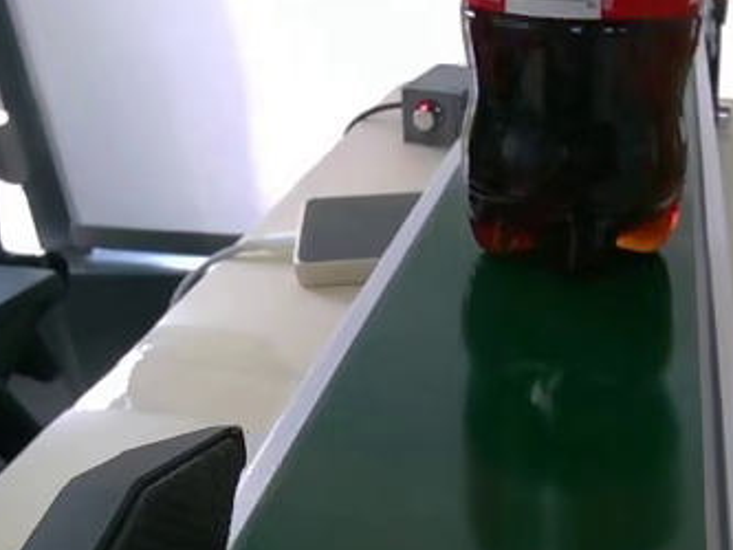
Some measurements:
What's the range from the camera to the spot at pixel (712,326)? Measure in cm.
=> 20.2cm.
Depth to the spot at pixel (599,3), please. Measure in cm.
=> 20.4cm.
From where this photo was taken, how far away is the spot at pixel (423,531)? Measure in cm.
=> 14.9cm.
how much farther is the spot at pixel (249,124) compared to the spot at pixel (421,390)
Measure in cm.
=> 81.5cm.
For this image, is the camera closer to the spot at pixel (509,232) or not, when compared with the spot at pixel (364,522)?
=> No.
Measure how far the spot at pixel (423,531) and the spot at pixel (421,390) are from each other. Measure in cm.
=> 4.4cm.
